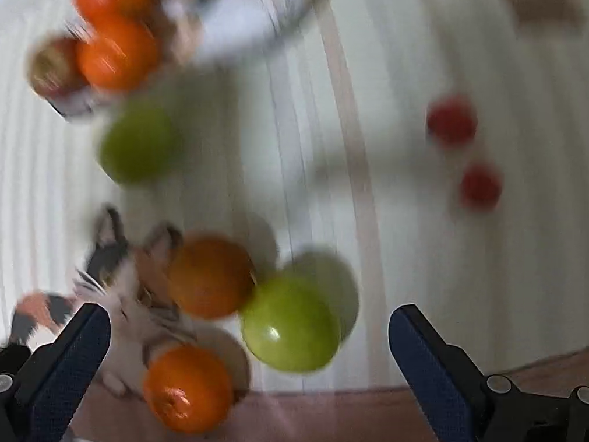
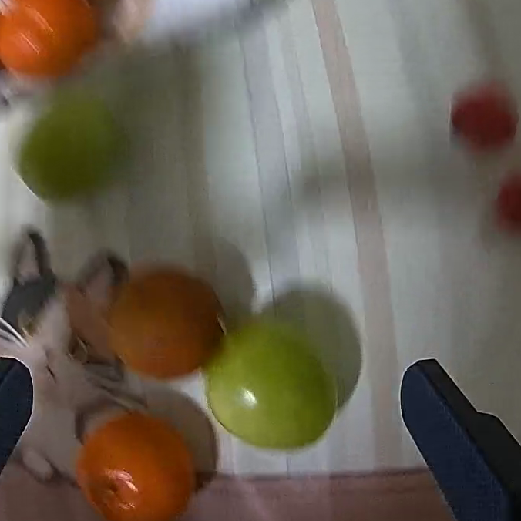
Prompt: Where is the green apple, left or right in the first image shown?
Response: Left.

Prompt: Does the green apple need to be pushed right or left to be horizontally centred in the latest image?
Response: Right.

